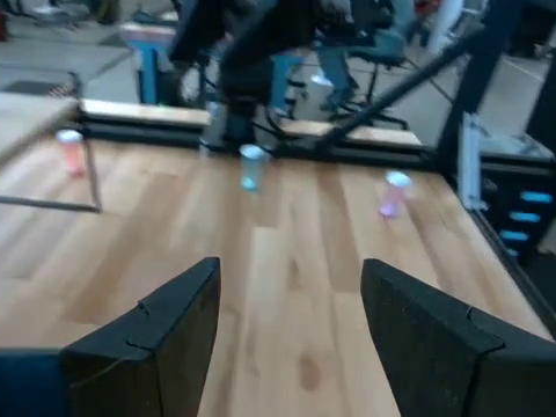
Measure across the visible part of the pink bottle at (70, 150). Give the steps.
Actual span ≈ 6.7 cm
Opposite edges: (68, 130), (73, 175)
Apparent span = √((73 - 68)² + (175 - 130)²) = 45 px
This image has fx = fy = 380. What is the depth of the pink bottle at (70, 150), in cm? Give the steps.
Distance = focal length × actual span / apparent span = 380 × 6.7 / 45 = 56.6 cm
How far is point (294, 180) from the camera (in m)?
0.598
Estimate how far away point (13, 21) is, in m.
4.796
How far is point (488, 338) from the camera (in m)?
0.063
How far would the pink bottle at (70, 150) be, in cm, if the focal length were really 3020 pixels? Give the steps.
Distance = focal length × actual span / apparent span = 3020 × 6.7 / 45 = 449.6 cm
